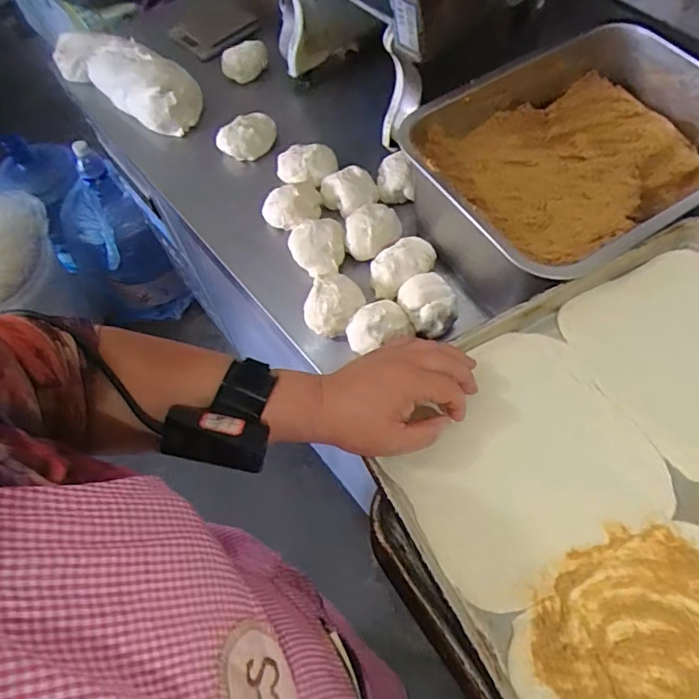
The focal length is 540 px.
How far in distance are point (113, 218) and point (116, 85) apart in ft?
1.54

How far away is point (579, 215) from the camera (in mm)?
581

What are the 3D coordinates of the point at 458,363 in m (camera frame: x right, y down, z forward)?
(0.089, 0.012, 0.446)

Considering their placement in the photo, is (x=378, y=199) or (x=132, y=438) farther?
(x=378, y=199)

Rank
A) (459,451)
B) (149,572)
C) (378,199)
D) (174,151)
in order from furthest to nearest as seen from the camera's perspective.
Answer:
(174,151)
(378,199)
(459,451)
(149,572)

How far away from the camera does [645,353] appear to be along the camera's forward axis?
47.8 centimetres

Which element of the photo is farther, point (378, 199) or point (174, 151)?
point (174, 151)

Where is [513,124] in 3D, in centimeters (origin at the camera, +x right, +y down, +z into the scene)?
(19.9, -27.4, 66.1)

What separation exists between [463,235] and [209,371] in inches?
14.96

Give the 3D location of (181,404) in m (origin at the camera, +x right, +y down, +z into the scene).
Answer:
(-0.121, 0.040, 0.391)

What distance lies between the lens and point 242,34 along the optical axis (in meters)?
0.89

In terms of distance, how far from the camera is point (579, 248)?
54.3cm

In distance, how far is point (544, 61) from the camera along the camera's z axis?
64.7 cm

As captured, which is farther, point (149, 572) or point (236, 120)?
point (236, 120)

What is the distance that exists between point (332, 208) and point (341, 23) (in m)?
0.30

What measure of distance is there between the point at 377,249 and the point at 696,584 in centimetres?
45.8

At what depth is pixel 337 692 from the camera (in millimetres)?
380

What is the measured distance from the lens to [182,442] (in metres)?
0.36

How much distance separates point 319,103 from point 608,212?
469 mm

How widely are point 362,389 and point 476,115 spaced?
1.325ft

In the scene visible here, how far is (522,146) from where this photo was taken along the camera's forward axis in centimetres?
66.0

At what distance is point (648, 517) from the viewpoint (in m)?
0.41

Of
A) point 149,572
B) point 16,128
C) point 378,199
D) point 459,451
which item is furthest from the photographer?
point 16,128
